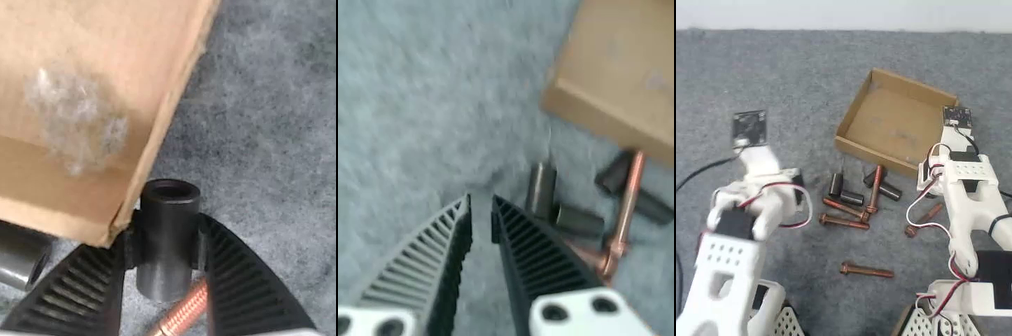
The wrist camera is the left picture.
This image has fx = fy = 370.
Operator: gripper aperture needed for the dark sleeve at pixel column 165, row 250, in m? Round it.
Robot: 0.02 m.
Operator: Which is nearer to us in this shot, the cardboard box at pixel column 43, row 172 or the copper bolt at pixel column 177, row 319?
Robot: The cardboard box.
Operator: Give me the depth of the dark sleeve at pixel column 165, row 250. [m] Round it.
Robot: 0.11 m.
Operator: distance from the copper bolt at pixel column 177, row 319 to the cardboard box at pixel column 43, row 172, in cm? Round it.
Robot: 7 cm.
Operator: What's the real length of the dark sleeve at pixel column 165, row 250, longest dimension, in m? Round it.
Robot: 0.04 m.
